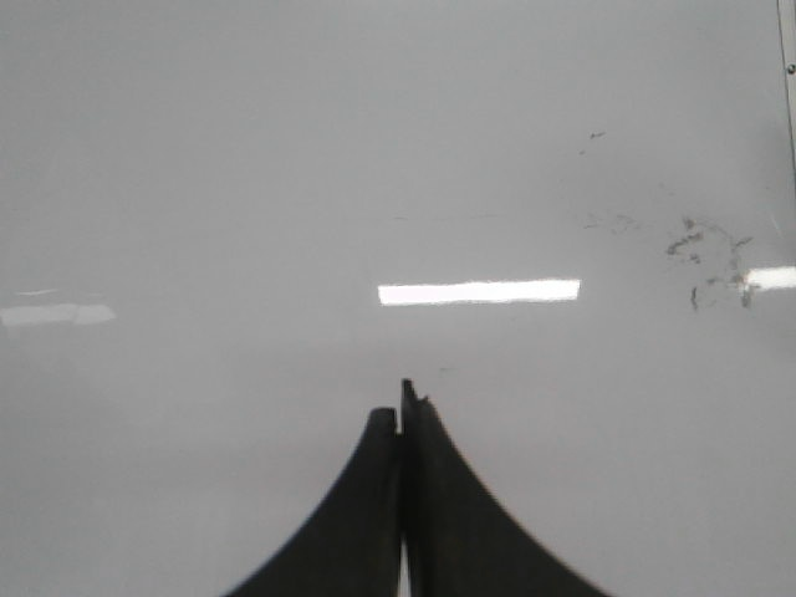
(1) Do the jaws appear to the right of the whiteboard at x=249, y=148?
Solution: yes
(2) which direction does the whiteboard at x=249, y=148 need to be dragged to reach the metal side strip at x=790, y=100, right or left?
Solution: right
